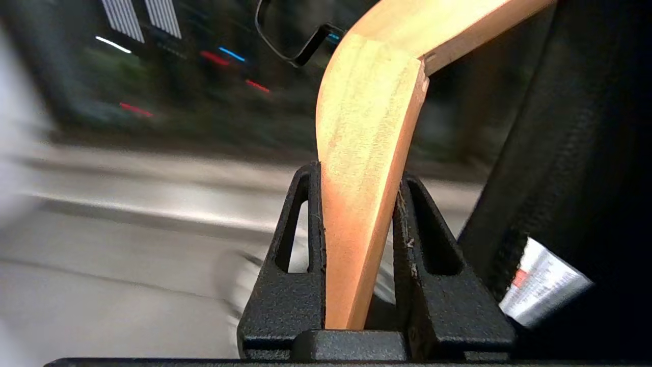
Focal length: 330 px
What depth does the camera see point (111,59) at, in mm? A rough figure will do. Reply in plain English. Answer: In this image, the depth of point (111,59) is roughly 1012 mm.
Based on this photo, what's the distance between point (77,117) and point (50,37), in mm? A rough figure will do. Reply in plain English. Answer: A string stretched from point (77,117) to point (50,37) would measure 275 mm.
I'd like the distance from the camera to point (108,344). (Unit: mm) A rough figure will do. Reply in plain English. Answer: Point (108,344) sits 920 mm from the camera.
is point (77,117) behind point (50,37) depth-wise Answer: yep
